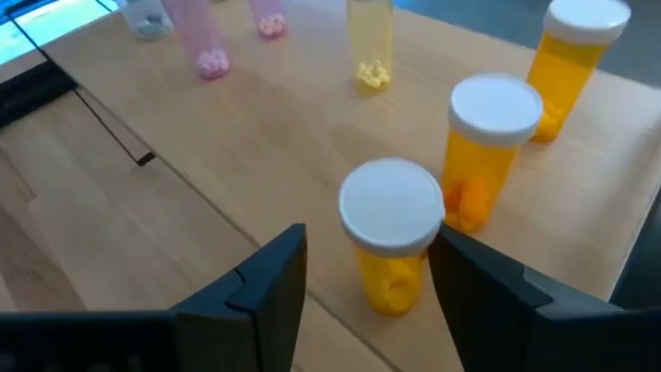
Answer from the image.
**With y measured downward from the top of the image, whose center has the higher y number, the white cap near (389, 199) or the toppled amber-yellow plastic pill bottle near (587, 16)?**
The white cap.

**With pixel x growing to the right, is the toppled amber-yellow plastic pill bottle near (587, 16)'s x-coordinate smaller or larger than the gripper's in the camera image?**
Larger.

**Applying a synthetic depth-of-field filter focused right near the lens, which would lose more detail, the white cap near (389, 199) or the pale yellow bottle near (370, 65)?**
The pale yellow bottle.

**Supposing the image were spun a quarter turn twice, would the toppled amber-yellow plastic pill bottle near (587, 16) lie to the left or right of the white cap near (389, 199)?**
Left.

**After mirroring the image left-to-right, which would appear higher, the white cap near (389, 199) or the toppled amber-yellow plastic pill bottle near (587, 16)?**
The toppled amber-yellow plastic pill bottle.

